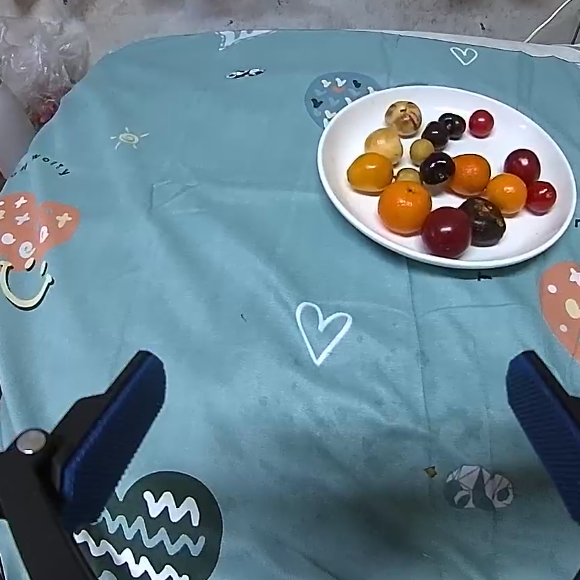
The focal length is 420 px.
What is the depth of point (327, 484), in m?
0.241
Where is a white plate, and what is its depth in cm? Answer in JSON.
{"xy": [532, 235], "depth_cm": 35.6}
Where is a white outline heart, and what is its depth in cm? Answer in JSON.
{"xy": [301, 306], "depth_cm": 32.6}
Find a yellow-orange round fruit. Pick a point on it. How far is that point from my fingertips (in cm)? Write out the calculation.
Where the fingertips would meet: pixel (332, 343), depth: about 13.1 cm
Yellow-orange round fruit: pixel (404, 201), depth: about 34.3 cm
Forward = object depth - fingertip depth = 34.3 - 13.1 = 21.2 cm
Right of the fingertips: about 5.9 cm
Down from the fingertips: about -6.1 cm
Straight-line distance = sqrt(forward^2 + right^2 + down^2) = sqrt(21.2^2 + 5.9^2 + (-6.1)^2) = 22.8 cm
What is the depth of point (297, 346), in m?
0.306
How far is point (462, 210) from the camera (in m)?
0.333
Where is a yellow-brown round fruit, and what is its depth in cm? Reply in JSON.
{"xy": [404, 117], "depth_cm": 43.1}
